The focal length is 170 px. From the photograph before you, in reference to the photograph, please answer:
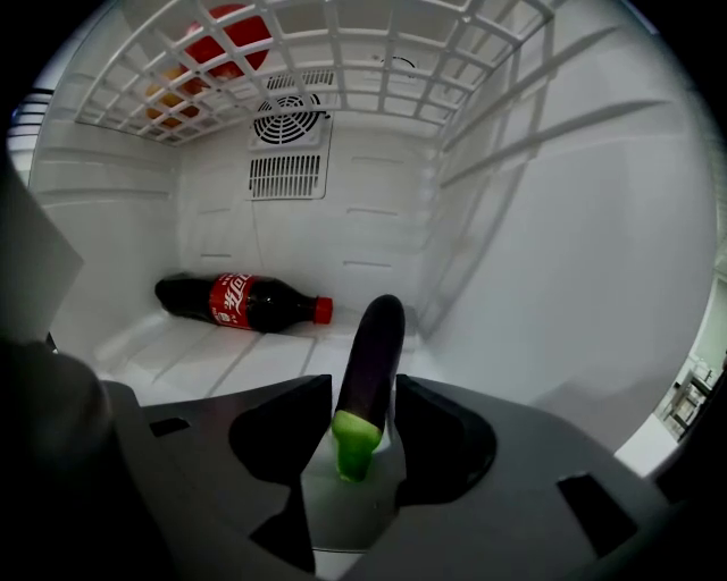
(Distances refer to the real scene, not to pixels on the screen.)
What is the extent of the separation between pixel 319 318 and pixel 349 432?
4.34 inches

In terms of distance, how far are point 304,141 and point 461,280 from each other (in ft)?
0.690

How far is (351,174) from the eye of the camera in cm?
16.3

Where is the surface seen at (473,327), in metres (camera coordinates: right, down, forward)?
(0.071, 0.024, 0.100)

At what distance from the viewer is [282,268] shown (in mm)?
193

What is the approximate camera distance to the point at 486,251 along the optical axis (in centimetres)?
9.1

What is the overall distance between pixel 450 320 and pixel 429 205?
12.3 cm

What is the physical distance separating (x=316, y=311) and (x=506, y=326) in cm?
15.5

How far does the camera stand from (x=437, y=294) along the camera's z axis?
152 millimetres

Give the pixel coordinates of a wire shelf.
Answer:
(340, 57)

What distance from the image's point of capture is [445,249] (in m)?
0.141

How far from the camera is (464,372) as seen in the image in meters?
0.102

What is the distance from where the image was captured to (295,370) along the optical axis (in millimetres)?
134

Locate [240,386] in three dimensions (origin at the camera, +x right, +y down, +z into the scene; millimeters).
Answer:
(-99, 76, 108)

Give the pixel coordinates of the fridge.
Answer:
(205, 352)

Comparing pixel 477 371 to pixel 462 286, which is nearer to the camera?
pixel 477 371

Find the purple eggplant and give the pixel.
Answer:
[372,347]

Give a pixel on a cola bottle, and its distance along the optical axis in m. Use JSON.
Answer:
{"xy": [245, 301], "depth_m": 0.145}

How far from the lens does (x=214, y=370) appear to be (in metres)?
0.114

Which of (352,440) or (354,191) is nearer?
(352,440)

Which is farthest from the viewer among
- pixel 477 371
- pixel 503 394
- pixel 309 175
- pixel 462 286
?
pixel 309 175
